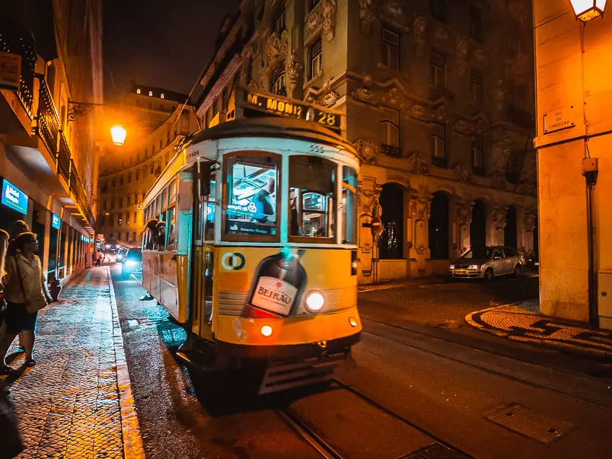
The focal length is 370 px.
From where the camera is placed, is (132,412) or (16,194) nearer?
(132,412)

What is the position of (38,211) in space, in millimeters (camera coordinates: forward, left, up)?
(14031, 9604, 648)

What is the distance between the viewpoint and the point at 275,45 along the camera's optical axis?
2323cm

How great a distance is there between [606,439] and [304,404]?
10.2 feet

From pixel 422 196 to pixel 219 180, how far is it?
16974 mm

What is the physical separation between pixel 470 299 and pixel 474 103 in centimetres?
1551

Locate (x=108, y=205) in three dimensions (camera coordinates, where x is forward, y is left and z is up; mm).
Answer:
(66216, 33828, 4155)

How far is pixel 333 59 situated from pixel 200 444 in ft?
60.9

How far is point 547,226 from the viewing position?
9275 mm

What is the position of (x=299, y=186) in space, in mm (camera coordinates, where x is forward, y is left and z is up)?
(4835, 74, 563)

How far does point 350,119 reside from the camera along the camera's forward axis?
58.3 feet

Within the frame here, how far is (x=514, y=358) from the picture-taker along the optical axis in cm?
612

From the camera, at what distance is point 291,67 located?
21557 millimetres

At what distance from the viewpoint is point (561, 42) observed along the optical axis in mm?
9263

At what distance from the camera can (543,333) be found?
24.6 feet

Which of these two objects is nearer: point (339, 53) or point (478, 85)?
point (339, 53)

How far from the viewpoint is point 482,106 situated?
23.2 metres

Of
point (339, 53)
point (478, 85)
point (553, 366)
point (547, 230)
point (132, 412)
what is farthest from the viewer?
point (478, 85)

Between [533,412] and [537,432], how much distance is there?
0.52 m

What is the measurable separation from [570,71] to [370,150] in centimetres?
961

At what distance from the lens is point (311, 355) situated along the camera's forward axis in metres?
4.49

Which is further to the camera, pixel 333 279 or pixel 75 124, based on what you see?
pixel 75 124

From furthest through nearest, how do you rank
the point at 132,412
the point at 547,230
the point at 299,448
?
the point at 547,230 > the point at 132,412 > the point at 299,448
